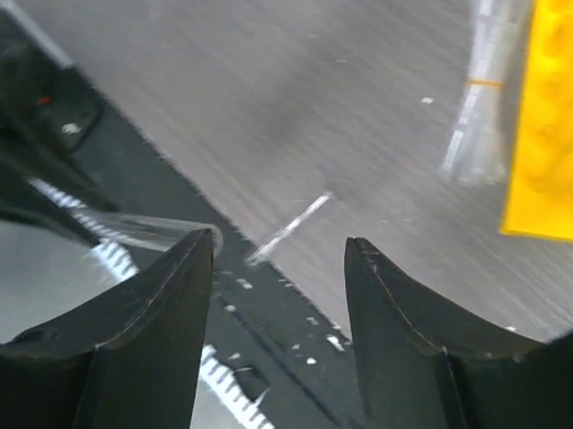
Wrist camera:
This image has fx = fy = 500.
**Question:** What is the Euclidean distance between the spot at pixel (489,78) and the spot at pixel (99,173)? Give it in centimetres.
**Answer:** Roughly 37.6 centimetres

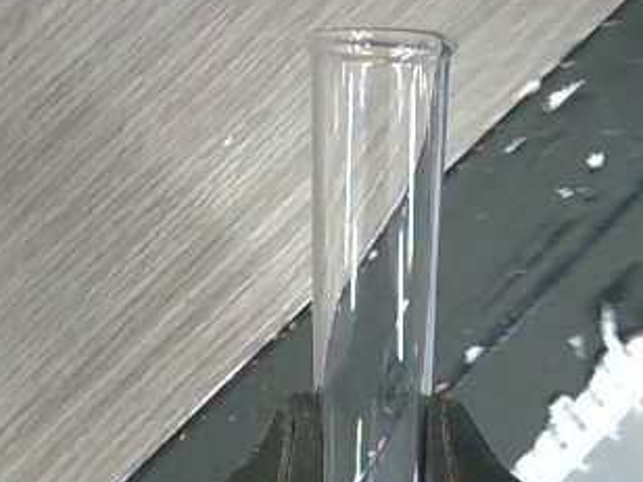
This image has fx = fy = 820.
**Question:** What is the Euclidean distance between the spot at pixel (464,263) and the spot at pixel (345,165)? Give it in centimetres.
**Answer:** Roughly 18.3 centimetres

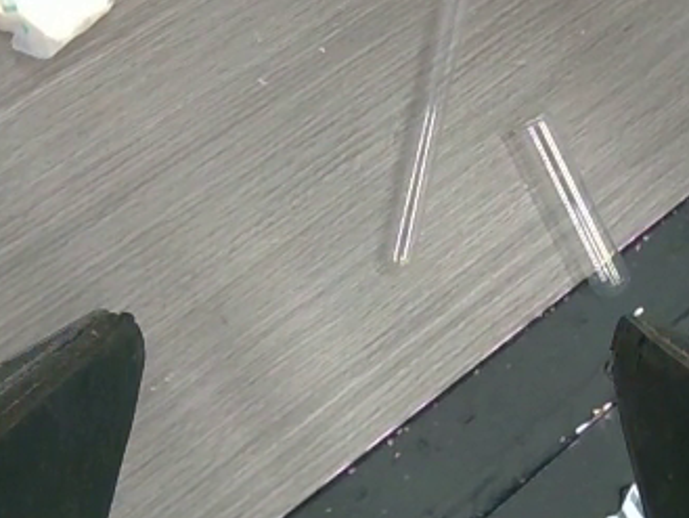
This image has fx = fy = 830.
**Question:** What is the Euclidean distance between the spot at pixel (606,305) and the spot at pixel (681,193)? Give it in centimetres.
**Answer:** Roughly 7.7 centimetres

